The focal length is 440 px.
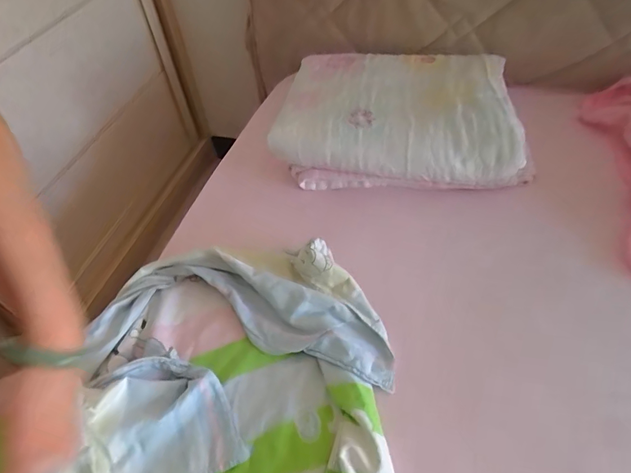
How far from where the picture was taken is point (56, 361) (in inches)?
12.49

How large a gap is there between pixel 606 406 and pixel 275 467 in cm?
37.8

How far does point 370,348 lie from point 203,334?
8.89 inches

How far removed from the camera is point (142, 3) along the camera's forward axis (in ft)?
3.59

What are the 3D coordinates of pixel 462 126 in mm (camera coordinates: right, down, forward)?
(224, -167, 661)

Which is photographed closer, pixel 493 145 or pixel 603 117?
pixel 493 145

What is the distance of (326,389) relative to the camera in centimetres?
51.7

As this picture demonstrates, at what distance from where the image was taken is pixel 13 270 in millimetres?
312

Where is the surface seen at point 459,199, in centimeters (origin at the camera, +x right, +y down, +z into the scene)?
(23.9, -6.2, 72.3)

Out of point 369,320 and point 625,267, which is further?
point 625,267

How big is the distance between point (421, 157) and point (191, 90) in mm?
883

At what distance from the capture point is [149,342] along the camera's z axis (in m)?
0.57

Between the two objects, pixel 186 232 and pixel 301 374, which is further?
pixel 186 232

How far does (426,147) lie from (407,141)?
0.103ft

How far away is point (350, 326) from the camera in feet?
1.83

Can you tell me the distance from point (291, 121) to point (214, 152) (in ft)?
2.98

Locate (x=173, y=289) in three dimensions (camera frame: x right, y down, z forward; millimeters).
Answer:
(-208, 78, 637)

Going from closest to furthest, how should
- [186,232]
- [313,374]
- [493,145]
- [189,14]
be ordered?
[313,374]
[493,145]
[186,232]
[189,14]

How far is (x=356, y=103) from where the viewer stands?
2.389ft

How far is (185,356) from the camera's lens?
22.29 inches

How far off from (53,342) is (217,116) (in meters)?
1.13

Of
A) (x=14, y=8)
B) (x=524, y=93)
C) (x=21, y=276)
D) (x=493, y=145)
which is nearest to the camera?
(x=21, y=276)

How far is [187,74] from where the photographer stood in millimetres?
1271
